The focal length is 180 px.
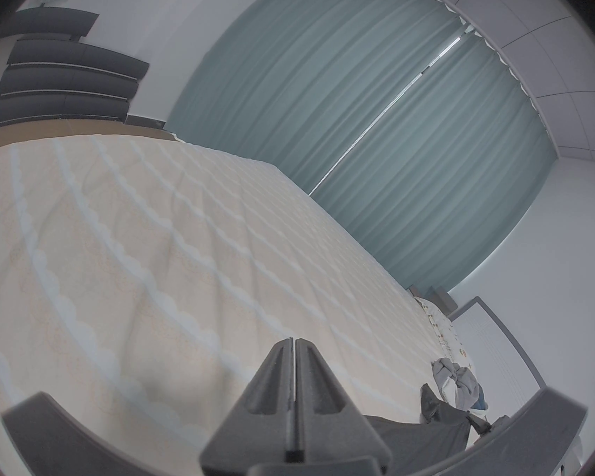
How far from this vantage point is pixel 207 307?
17.0 centimetres

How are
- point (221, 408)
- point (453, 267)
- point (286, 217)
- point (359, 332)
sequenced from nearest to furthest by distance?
point (221, 408) < point (359, 332) < point (286, 217) < point (453, 267)

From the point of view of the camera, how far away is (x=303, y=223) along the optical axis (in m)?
0.614

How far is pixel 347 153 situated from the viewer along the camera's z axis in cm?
134.5

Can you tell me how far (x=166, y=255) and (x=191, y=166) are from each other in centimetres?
29.4

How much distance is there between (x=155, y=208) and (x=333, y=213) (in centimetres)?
139.5

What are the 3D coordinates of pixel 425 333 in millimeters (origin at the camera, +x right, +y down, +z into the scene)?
(653, 472, 726)

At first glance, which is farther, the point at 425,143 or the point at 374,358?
the point at 425,143

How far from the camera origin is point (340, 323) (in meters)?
0.321

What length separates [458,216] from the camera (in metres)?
1.280

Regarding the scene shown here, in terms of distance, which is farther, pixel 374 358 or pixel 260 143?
pixel 260 143

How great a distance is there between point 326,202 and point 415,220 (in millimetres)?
781

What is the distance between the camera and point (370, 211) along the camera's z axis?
4.749ft

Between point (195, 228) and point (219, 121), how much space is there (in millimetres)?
1705

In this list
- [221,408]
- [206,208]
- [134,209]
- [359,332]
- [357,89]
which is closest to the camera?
[221,408]

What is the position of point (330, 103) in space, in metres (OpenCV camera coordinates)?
(0.258, -1.064, 1.242)

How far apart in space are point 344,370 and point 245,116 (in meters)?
1.796

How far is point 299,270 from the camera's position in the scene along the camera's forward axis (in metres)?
0.364

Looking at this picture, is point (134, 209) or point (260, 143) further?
point (260, 143)

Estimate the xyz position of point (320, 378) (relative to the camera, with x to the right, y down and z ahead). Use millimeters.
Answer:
(9, 55, 59)

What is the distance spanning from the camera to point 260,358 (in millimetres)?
166

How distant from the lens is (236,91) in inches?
51.93

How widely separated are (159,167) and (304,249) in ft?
1.214
